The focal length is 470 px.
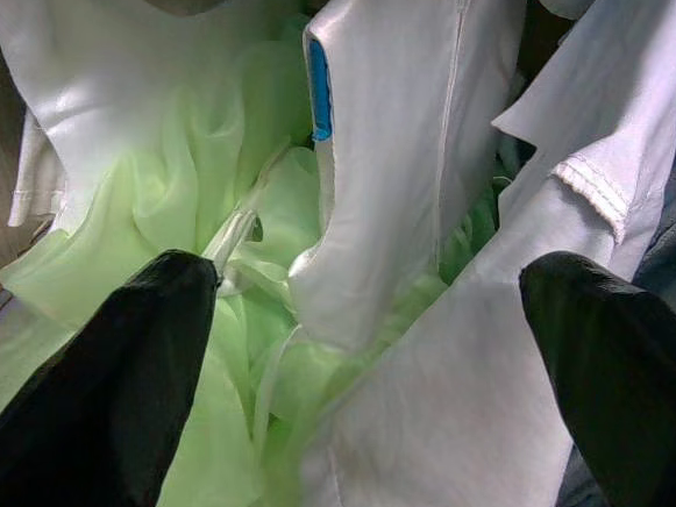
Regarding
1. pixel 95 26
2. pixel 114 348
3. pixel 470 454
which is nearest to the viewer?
pixel 114 348

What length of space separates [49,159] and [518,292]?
0.687 feet

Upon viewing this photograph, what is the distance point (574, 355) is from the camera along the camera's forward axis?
8.5 cm

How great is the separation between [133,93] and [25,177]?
6.3 cm

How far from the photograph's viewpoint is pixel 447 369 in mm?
134

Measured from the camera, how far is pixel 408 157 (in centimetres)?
27.2

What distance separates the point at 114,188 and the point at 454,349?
0.603 feet

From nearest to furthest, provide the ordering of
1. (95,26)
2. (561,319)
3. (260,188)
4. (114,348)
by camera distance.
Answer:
(114,348) < (561,319) < (95,26) < (260,188)

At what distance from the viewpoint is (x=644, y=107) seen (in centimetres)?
14.1

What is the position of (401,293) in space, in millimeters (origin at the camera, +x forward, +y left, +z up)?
(339, -46, -29)

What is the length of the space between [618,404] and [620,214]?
0.063 m

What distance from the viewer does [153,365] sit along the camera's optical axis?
0.070m

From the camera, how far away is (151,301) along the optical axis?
0.072 metres

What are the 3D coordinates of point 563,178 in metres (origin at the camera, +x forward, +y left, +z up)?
(0.122, -0.059, 0.020)

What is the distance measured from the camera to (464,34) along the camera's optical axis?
0.261 metres

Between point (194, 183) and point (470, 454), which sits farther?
point (194, 183)

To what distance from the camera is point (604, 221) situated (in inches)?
4.71

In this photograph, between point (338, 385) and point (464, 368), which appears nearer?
point (464, 368)

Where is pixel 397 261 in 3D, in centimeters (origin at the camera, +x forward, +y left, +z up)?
(31.1, -3.9, -0.5)

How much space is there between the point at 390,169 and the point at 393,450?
0.521ft

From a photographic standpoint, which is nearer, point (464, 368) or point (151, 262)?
point (151, 262)

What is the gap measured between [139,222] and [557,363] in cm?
21.6

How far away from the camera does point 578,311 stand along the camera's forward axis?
0.082 m
